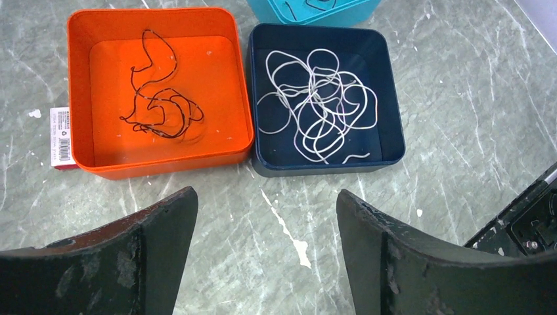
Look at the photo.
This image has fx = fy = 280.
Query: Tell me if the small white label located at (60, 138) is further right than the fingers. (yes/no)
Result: No.
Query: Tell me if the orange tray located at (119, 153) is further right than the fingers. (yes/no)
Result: No.
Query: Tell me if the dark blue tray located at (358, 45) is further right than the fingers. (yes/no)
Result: Yes.
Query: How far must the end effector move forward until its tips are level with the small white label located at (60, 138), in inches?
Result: 5.3
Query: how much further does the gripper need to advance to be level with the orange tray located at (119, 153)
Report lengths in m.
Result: 0.134
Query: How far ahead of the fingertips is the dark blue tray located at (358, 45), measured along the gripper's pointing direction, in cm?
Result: 29.5
